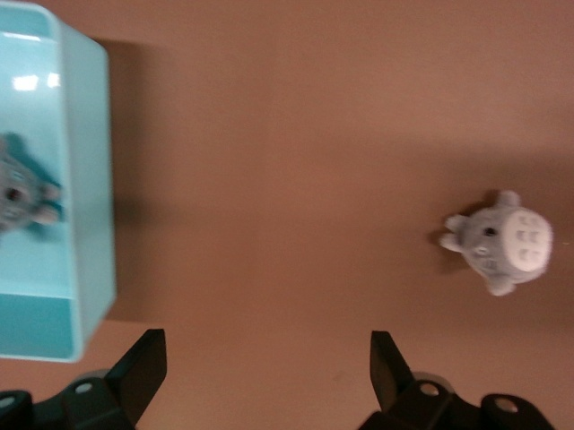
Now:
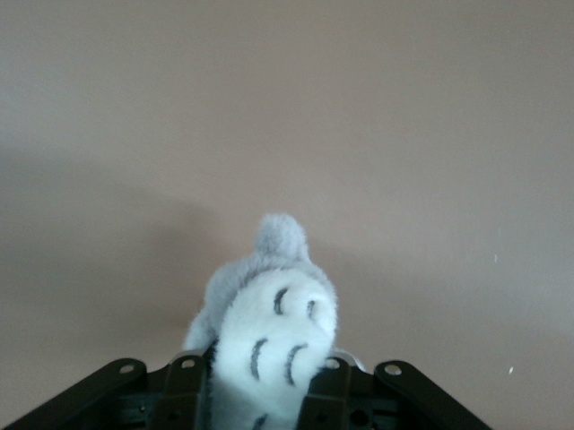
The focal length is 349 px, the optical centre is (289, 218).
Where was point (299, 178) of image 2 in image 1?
[493, 104]
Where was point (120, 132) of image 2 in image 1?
[382, 102]
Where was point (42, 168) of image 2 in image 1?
[343, 135]
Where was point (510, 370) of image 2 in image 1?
out of view
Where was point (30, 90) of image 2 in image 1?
[331, 90]
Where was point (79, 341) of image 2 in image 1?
[374, 227]
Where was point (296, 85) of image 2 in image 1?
[488, 38]
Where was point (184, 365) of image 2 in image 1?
on the gripper
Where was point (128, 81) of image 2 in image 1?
[382, 68]
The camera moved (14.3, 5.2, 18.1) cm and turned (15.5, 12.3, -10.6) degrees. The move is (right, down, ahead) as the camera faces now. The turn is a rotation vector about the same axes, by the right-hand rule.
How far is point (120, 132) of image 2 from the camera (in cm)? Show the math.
In image 1: (382, 102)
Lens distortion: small
With the camera's turn undone = (382, 102) rotated by (-15.5, -12.3, 10.6) degrees = (312, 213)
Disparity in x = 312 − 120 = 192 px
Pixels from centre = 312 − 289 = 23 px
Depth = (focal length × move right − pixels from centre × move ahead) ÷ disparity = (349 × 14.3 − 23 × 18.1) ÷ 192 = (4990.7 − 416.3) ÷ 192 = 4574.4 ÷ 192 = 23.8 cm
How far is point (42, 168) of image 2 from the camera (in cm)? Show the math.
In image 1: (343, 135)
Lens distortion: small
With the camera's turn undone = (343, 135) rotated by (-15.5, -12.3, 10.6) degrees = (272, 235)
Disparity in x = 272 − 42 = 230 px
Pixels from centre = 272 − 289 = -17 px
Depth = (focal length × move right − pixels from centre × move ahead) ÷ disparity = (349 × 14.3 − (-17) × 18.1) ÷ 230 = (4990.7 − (-307.7)) ÷ 230 = 5298.4 ÷ 230 = 23.0 cm
